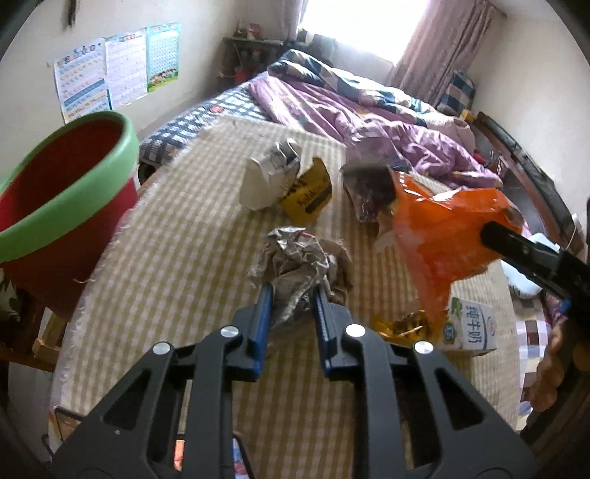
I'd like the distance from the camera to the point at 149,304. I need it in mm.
138
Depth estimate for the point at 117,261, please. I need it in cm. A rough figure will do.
15
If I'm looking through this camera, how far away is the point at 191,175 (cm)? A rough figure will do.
22
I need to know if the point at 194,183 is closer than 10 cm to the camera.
no
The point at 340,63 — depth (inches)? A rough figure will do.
82
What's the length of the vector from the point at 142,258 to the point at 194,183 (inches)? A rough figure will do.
4
